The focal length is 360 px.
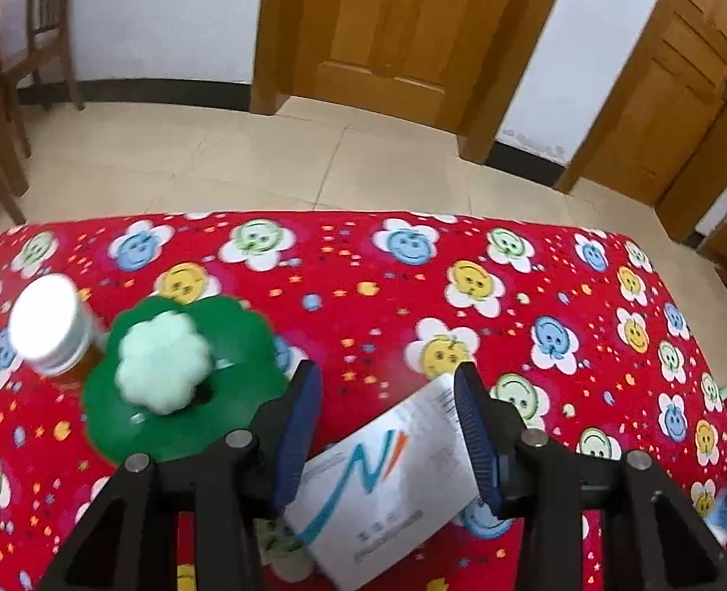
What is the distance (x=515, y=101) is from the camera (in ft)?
3.65

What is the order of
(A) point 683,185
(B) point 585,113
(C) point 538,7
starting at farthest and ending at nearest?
(A) point 683,185 > (B) point 585,113 > (C) point 538,7

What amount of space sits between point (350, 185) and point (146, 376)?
3.610 feet

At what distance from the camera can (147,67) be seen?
3.685 ft

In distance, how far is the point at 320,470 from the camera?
115mm

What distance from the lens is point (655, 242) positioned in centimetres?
137.4

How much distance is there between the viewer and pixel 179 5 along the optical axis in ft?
2.98

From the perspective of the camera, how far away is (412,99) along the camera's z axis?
4.489ft

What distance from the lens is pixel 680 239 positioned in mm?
1421

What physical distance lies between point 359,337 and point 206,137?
1308 millimetres

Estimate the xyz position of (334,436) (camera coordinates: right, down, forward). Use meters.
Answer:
(-0.013, 0.059, 0.143)

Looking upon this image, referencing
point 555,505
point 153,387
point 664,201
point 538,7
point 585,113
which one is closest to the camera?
point 555,505

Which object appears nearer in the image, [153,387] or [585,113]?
[153,387]

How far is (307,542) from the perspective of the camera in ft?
0.33

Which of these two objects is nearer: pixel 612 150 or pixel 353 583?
pixel 353 583

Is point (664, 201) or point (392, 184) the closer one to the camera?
point (392, 184)

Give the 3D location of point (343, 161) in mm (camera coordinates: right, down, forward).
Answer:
(-75, -468, 1206)

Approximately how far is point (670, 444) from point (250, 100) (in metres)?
1.56

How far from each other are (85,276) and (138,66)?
1.60 m

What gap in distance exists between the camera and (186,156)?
1097 millimetres

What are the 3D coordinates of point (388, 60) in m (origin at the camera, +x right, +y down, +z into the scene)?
(0.086, -0.952, 1.248)

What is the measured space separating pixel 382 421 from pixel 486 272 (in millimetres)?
122

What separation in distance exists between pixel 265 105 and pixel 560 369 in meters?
1.45
